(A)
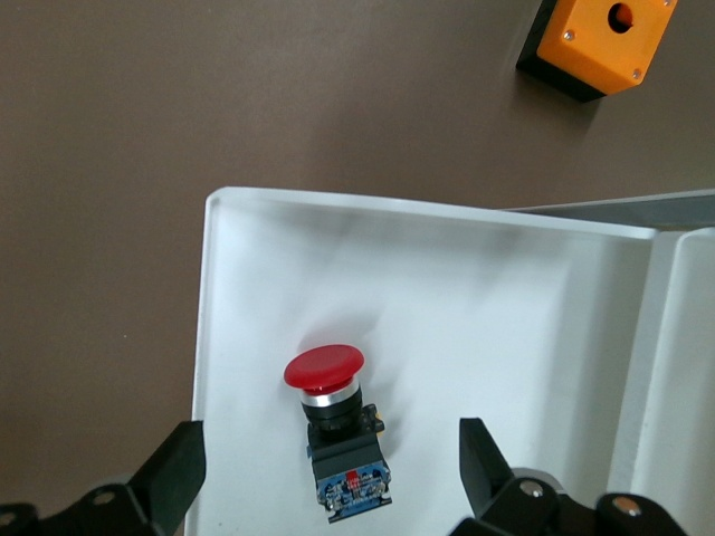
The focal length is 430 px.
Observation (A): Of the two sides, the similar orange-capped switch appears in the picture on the right.
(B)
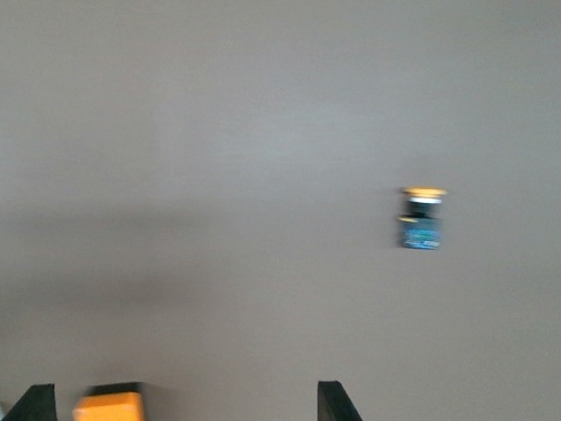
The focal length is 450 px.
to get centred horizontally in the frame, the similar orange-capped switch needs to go right.
